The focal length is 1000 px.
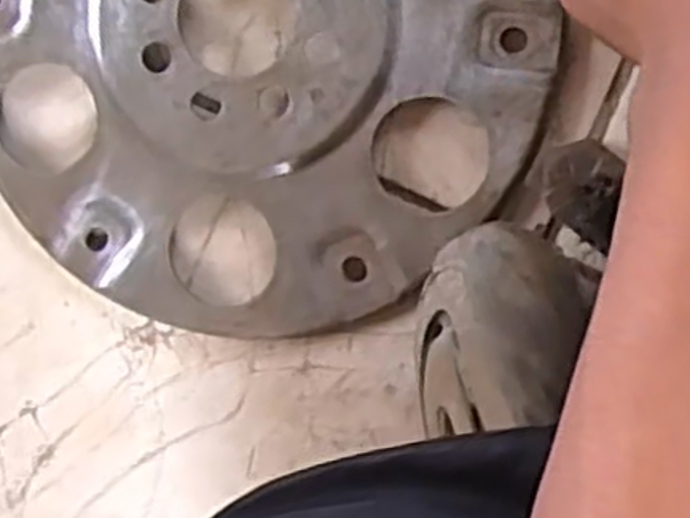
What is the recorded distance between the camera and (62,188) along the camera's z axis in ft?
1.479

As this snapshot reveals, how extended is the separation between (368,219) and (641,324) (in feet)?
0.645

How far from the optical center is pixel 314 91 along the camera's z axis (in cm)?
40.8

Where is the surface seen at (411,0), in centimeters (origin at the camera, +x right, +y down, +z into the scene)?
(2.7, -10.5, 39.6)

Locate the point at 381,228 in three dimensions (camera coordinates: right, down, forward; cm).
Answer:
(1.6, -1.3, 41.7)

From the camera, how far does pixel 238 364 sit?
45.6cm

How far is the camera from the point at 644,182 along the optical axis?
0.244 meters

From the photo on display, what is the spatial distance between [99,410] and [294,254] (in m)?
0.122

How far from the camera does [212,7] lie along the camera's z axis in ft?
1.396

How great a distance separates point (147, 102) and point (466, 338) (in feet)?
0.584

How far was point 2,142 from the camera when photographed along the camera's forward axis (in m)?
0.457

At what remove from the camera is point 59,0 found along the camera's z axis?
1.426ft

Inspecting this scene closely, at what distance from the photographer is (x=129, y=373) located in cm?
46.9

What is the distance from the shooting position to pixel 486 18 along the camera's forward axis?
15.43 inches

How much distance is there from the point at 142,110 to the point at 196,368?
0.116m

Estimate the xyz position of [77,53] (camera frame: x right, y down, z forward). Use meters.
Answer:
(-0.113, -0.089, 0.436)
